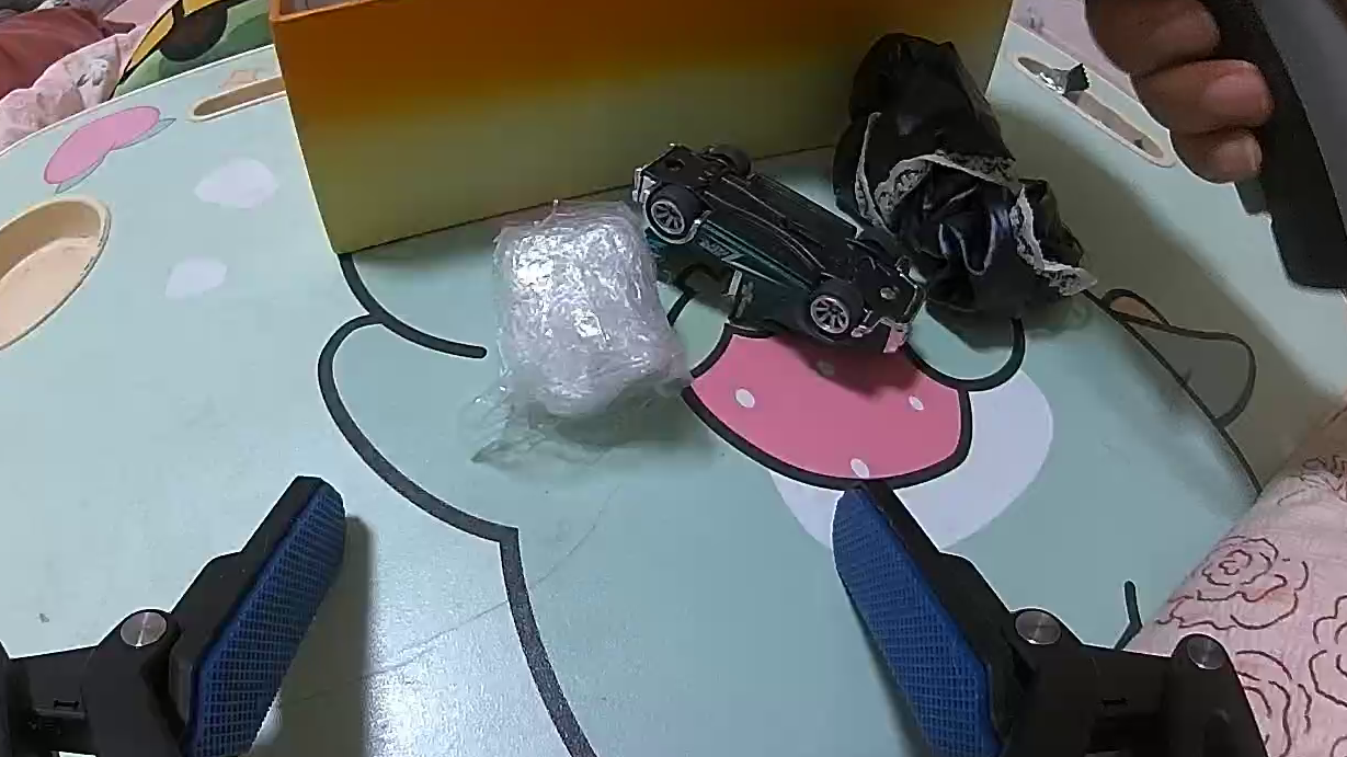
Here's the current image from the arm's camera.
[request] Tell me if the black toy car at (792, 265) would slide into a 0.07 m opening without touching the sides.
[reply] Yes.
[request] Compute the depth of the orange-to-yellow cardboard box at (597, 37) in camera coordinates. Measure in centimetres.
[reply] 14.7 cm.
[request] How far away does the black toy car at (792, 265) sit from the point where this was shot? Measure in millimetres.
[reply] 132 mm.
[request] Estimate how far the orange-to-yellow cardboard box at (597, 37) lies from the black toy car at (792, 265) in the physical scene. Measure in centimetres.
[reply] 6.8 cm.
